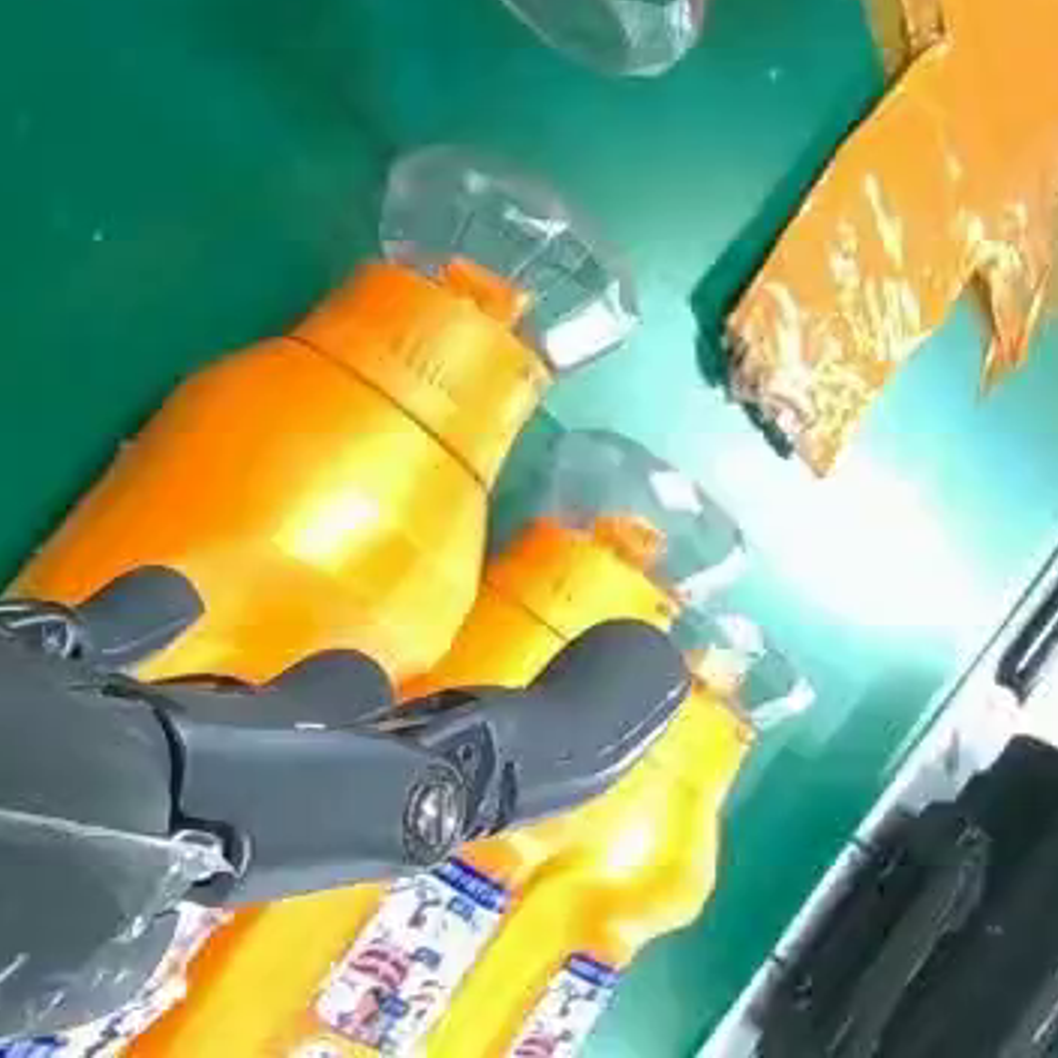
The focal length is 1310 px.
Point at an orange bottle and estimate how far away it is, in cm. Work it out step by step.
Location: (296, 485)
Endpoints: (234, 354), (483, 558)
Size in the image = √((483 − 234)² + (558 − 354)²) = 322 px
Physical size ≈ 6.8 cm
Depth = focal length × physical size / size in the image = 1310 × 6.8 / 322 = 27.7 cm
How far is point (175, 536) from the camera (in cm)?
25.0
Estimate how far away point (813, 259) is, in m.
0.456
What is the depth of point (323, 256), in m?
0.312
